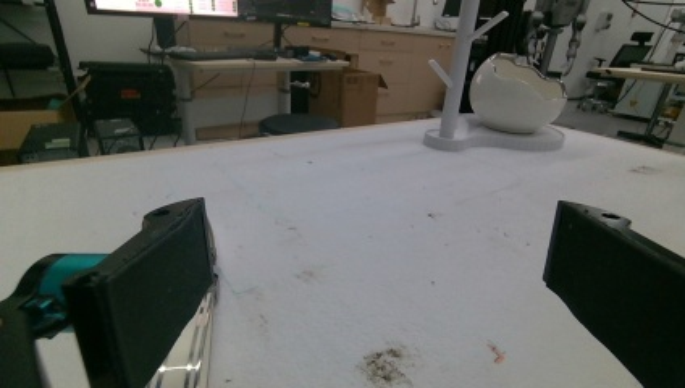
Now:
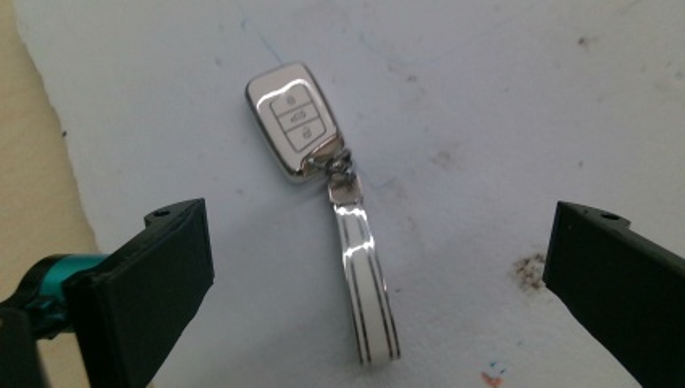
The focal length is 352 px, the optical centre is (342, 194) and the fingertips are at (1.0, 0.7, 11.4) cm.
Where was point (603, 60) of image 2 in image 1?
[447, 225]
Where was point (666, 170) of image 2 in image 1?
[507, 288]
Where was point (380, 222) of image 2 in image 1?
[231, 318]
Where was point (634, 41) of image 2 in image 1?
[469, 216]
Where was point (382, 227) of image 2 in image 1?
[231, 322]
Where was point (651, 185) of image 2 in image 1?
[496, 298]
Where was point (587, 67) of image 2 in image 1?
[435, 227]
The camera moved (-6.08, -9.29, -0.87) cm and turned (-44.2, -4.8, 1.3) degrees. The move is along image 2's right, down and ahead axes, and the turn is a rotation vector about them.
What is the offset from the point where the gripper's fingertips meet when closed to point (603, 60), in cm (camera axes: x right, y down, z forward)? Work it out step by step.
Same point in image 1: (447, 225)
Lens distortion: small
Corrected for the turn = (447, 225) rotated by (44.2, 4.8, -1.3) degrees = (515, -102)
Disparity in y = -102 - 60 = -162 px
Pixels from centre = -102 - 194 = -296 px
Depth = (focal length · move down - pixels from centre · move ahead) / disparity = (352 · (-9.29) - (-296) · (-0.87)) / (-162) = (-3270.08 - 257.52) / (-162) = -3527.6 / (-162) = 21.8 cm
Right of the camera ≈ 16.3 cm
Down from the camera ≈ -8.4 cm
From the fingertips = (right, down, depth) - fingertips = (16.3, -8.4, 21.8) - (1.0, 0.7, 11.4) = (15.3, -9.1, 10.4) cm
If I closed now, would that point be between the fingertips? no
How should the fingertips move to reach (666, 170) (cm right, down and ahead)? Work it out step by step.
Same point in image 1: (507, 288)
Lens distortion: small
Corrected for the turn = (507, 288) rotated by (44.2, 4.8, -1.3) degrees = (566, -11)
Disparity in y = -11 - 170 = -181 px
Pixels from centre = -11 - 194 = -205 px
Depth = (focal length · move down - pixels from centre · move ahead) / disparity = (352 · (-9.29) - (-205) · (-0.87)) / (-181) = (-3270.08 - 178.35) / (-181) = -3448.43 / (-181) = 19.1 cm
Right of the camera ≈ 17.8 cm
Down from the camera ≈ -1.3 cm
From the fingertips = (right, down, depth) - fingertips = (17.8, -1.3, 19.1) - (1.0, 0.7, 11.4) = (16.8, -2.0, 7.7) cm
If I closed now, would that point be between the fingertips? no
